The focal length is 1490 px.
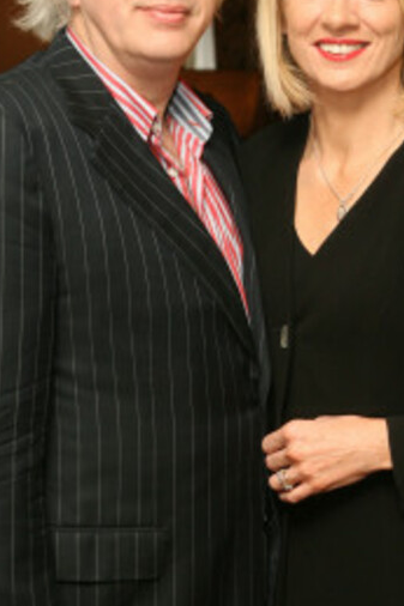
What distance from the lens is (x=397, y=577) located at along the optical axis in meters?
1.88

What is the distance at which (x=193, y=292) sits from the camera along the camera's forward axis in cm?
180

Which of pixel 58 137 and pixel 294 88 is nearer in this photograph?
pixel 58 137

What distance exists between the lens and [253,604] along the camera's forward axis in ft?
6.34

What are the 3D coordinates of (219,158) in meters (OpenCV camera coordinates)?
(0.03, -0.20, 2.10)

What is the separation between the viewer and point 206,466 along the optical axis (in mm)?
1826

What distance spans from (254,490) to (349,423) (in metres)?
0.16

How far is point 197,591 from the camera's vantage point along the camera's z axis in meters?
1.84

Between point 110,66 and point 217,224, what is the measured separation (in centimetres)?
26

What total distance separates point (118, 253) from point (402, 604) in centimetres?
58

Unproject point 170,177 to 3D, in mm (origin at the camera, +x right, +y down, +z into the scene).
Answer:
(-40, -161, 1915)

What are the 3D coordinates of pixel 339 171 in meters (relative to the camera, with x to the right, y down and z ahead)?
(0.19, -0.18, 2.02)

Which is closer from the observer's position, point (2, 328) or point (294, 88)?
point (2, 328)

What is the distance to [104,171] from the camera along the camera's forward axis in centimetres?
177

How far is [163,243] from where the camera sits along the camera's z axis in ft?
5.87

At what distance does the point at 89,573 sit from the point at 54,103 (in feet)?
1.83

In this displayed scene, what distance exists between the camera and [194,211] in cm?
188

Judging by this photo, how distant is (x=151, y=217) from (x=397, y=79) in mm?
429

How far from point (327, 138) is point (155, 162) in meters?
0.31

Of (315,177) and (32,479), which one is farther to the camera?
(315,177)

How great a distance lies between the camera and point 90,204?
1.75 metres
